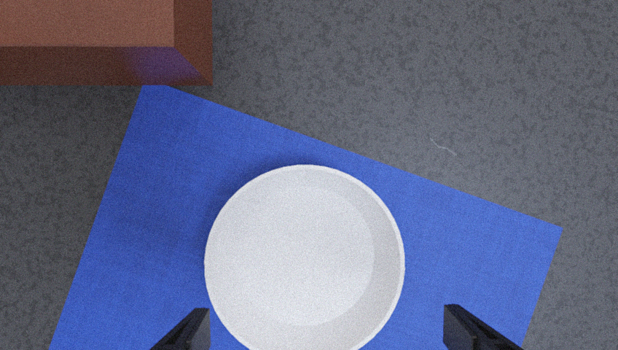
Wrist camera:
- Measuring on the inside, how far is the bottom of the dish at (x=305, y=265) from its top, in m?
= 0.021
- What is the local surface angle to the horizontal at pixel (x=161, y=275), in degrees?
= 0
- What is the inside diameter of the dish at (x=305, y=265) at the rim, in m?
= 0.103
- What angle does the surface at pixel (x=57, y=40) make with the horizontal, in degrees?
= 2
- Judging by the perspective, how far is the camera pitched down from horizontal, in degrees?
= 88
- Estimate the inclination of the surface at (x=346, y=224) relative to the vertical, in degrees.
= 90
